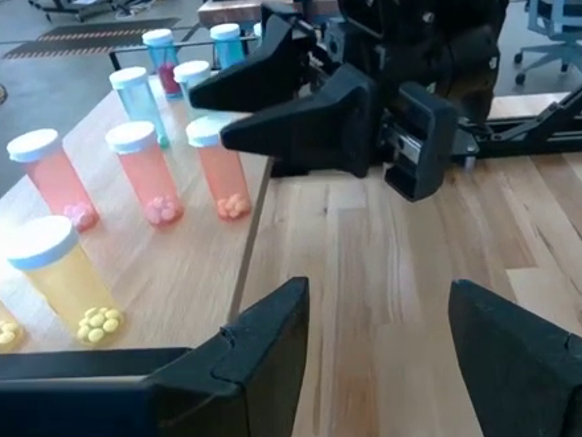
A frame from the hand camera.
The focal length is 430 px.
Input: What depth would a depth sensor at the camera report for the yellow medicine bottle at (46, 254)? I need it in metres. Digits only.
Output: 0.168
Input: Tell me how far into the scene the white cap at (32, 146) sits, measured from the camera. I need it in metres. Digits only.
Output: 0.238
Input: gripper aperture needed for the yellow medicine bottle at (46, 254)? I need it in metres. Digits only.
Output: 0.024
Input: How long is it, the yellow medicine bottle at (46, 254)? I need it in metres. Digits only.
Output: 0.064
